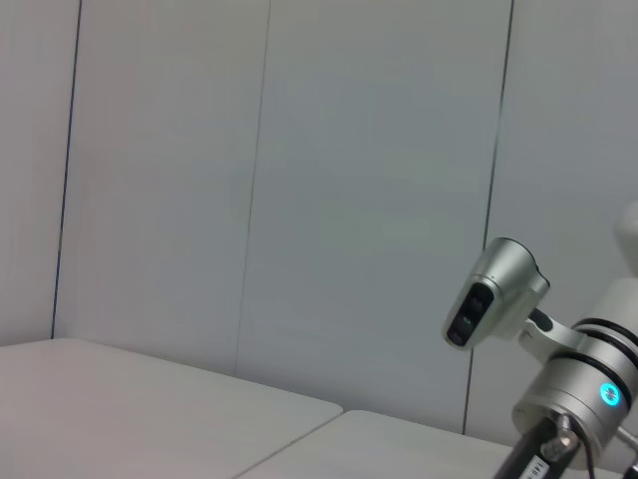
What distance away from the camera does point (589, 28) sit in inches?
30.85

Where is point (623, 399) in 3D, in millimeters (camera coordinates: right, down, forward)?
(224, 113, 442)

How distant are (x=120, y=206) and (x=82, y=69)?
0.260m

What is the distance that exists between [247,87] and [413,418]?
1.867ft

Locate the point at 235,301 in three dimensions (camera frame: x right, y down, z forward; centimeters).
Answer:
(-12.5, 9.6, 99.1)

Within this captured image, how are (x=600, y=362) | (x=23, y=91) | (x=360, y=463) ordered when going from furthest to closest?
(x=23, y=91)
(x=360, y=463)
(x=600, y=362)

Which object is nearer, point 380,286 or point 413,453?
point 413,453

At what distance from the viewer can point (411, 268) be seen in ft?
2.881

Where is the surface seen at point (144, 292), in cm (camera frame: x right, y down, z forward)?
(-29.2, 8.6, 105.9)

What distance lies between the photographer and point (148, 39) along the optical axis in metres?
1.050

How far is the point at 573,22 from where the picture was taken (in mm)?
790

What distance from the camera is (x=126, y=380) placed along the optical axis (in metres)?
0.905

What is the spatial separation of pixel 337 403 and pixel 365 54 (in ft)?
1.718

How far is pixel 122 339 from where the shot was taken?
1077 mm

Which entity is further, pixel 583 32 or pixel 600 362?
pixel 583 32

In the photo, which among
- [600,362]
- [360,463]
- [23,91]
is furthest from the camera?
[23,91]

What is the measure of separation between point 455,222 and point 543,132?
163mm

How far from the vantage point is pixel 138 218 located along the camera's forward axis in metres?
1.062

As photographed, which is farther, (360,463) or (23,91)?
(23,91)

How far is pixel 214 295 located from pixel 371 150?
1.154 feet

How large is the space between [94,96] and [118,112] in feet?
0.199

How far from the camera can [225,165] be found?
995 millimetres

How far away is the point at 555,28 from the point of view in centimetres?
79.9
